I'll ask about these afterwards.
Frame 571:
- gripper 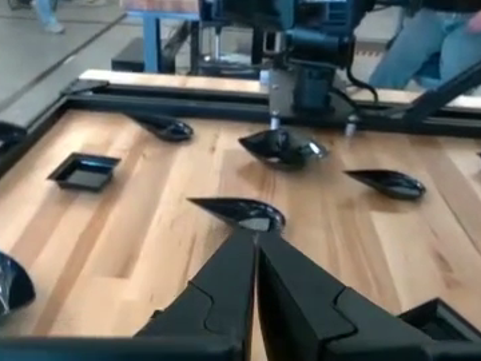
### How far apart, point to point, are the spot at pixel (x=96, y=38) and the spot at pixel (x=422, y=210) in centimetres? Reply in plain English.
Looks like 478.1 cm.

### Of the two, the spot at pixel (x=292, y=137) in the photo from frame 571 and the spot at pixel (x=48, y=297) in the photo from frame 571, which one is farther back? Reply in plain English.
That's the spot at pixel (x=292, y=137) in the photo from frame 571.

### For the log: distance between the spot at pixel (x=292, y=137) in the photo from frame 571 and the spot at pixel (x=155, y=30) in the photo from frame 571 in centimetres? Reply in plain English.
Around 133.8 cm, point to point.

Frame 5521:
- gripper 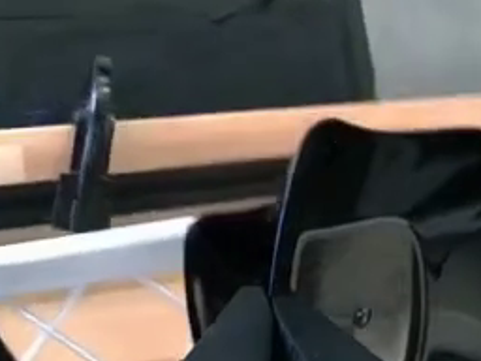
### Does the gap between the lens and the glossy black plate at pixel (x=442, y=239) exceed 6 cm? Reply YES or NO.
YES

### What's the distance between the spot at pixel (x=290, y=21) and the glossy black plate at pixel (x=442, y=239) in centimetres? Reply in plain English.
Somewhere around 60.9 cm.

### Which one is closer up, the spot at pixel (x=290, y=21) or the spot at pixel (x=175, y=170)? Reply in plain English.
It's the spot at pixel (x=175, y=170).

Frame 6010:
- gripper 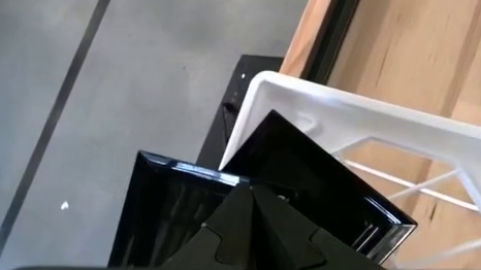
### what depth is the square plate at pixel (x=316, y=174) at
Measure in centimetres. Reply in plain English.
12.7 cm or so.

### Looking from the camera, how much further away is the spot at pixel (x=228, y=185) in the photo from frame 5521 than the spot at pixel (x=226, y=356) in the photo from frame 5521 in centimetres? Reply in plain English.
It's 22.6 cm deeper.

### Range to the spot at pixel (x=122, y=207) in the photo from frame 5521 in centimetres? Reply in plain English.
Close to 28.4 cm.

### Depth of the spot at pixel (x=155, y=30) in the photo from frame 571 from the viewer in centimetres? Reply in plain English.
It's 171.4 cm away.

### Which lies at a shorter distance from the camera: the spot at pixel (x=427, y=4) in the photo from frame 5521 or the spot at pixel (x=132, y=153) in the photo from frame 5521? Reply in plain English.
It looks like the spot at pixel (x=132, y=153) in the photo from frame 5521 is nearer.

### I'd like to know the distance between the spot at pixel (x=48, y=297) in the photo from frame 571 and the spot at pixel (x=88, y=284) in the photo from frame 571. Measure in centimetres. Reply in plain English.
About 3.2 cm apart.

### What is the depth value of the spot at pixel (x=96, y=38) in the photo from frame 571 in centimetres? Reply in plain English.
Roughly 462.9 cm from the viewpoint.

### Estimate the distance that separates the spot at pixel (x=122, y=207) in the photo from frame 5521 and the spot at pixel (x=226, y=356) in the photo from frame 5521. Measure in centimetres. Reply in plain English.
The distance is about 21.6 cm.

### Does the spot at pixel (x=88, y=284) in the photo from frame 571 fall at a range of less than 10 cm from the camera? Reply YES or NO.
NO

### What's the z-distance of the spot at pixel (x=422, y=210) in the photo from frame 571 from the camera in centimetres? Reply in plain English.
Close to 48.0 cm.

